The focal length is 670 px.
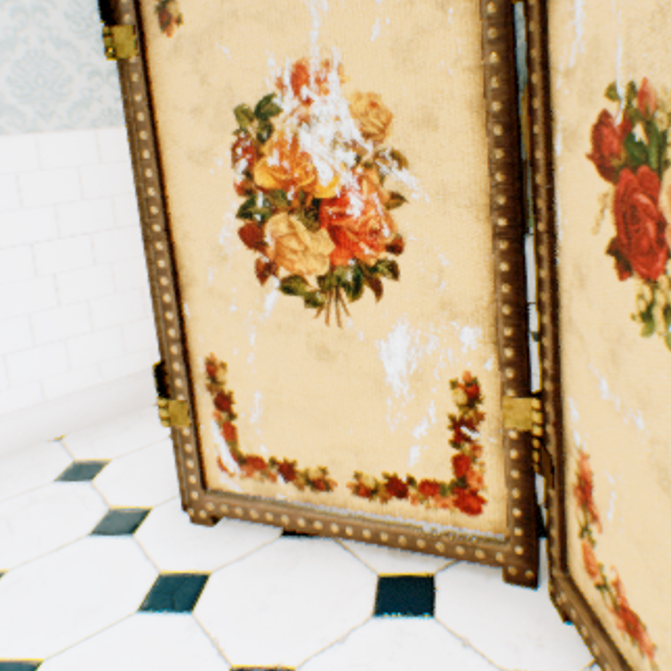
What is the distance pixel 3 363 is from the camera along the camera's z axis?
2.57 m

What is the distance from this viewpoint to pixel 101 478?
2.41 meters

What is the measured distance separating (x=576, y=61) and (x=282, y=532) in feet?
4.87

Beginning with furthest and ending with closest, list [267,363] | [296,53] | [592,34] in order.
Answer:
[267,363], [296,53], [592,34]

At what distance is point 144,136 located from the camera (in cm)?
171

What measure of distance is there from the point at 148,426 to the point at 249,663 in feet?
4.38

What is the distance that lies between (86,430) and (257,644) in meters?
1.44

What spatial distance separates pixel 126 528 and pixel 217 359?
2.03ft

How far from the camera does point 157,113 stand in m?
1.69

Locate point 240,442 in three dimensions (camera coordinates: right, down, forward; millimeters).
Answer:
(-260, 279, 1947)

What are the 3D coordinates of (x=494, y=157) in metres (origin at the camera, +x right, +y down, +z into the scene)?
(0.34, -0.38, 1.36)

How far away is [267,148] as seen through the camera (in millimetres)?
1598

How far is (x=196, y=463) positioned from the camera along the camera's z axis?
2013 millimetres

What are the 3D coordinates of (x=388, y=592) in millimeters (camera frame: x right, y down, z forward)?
(134, 601, 1735)

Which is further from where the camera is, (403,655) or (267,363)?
(267,363)

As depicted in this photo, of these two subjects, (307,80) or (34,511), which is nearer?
(307,80)

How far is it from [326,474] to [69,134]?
1.63 m

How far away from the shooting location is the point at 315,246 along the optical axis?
1.64m

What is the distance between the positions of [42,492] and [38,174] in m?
1.12

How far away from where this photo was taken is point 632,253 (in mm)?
1023

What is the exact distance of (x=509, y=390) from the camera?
1.54m

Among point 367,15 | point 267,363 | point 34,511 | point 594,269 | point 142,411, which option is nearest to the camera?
point 594,269
